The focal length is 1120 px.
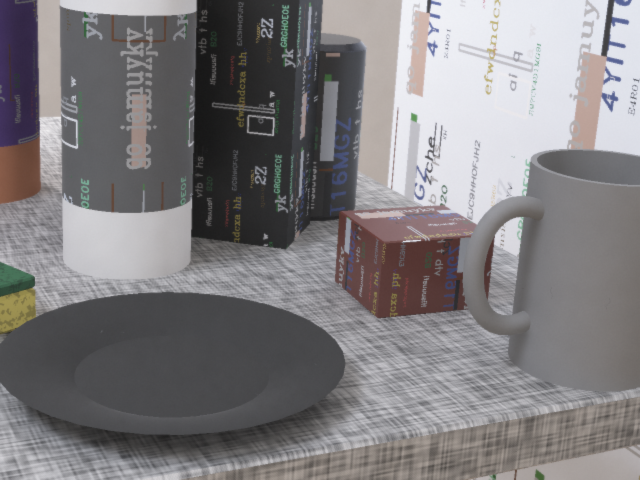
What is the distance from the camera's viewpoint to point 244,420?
0.455 meters

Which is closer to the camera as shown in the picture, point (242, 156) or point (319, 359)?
point (319, 359)

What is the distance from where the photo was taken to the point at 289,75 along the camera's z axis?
2.219 feet

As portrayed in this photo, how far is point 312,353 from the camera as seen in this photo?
0.526 metres

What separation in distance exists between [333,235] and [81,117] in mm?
200

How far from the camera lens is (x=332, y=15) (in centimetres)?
296.3

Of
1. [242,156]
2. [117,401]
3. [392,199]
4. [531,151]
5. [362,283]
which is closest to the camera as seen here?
[117,401]

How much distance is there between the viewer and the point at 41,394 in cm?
46.8

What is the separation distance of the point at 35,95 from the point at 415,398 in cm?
39.8

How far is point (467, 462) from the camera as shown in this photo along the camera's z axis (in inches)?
19.66

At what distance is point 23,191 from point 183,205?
183 mm

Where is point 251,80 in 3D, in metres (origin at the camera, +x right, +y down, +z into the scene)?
(-0.042, -0.098, 0.683)

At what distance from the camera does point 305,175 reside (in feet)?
2.405

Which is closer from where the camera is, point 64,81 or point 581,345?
point 581,345

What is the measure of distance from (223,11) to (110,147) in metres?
0.119

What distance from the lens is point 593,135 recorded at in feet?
3.016

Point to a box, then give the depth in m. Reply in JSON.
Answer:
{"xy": [405, 259], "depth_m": 0.600}

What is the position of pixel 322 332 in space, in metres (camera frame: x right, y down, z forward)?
(0.001, 0.045, 0.546)
